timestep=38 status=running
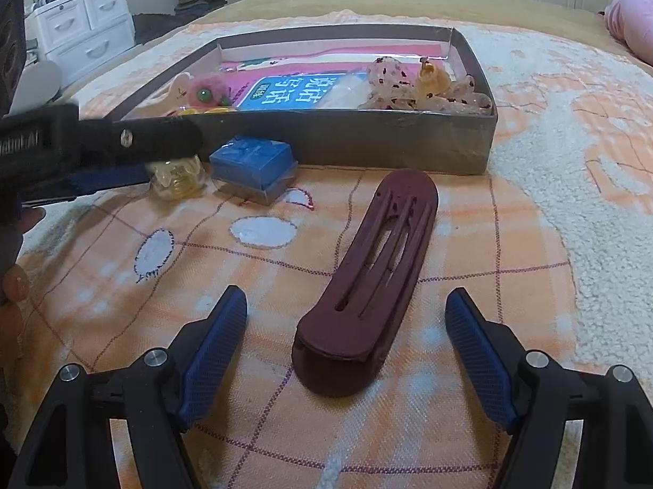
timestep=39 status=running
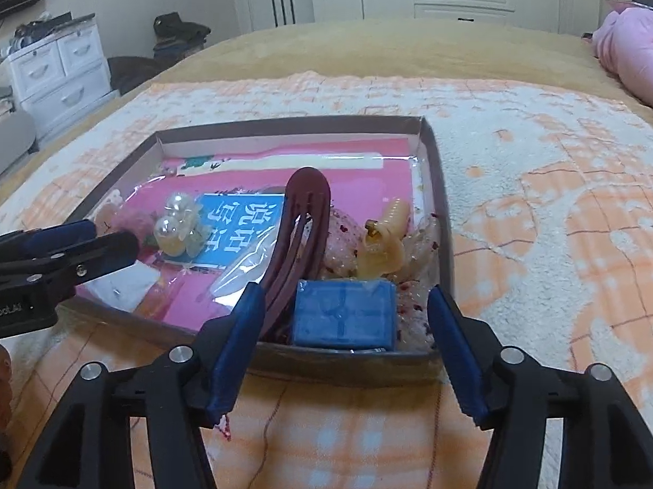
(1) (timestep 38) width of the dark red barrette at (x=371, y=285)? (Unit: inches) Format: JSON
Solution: {"value_in": 1.2}
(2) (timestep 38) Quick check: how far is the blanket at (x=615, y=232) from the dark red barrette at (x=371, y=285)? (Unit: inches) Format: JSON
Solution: {"value_in": 5.4}
